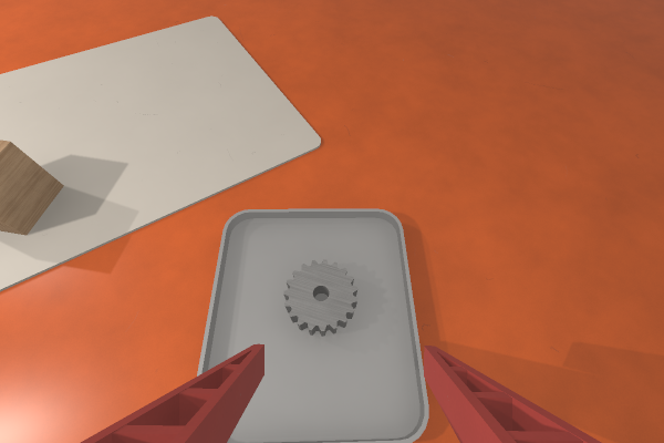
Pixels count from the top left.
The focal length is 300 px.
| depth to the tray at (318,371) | 20.2cm |
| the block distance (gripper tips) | 28.2cm |
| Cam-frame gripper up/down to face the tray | Down |
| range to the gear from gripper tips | 7.9cm |
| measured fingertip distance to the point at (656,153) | 39.5cm |
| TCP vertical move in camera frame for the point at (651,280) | Up |
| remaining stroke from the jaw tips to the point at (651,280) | 11.0cm |
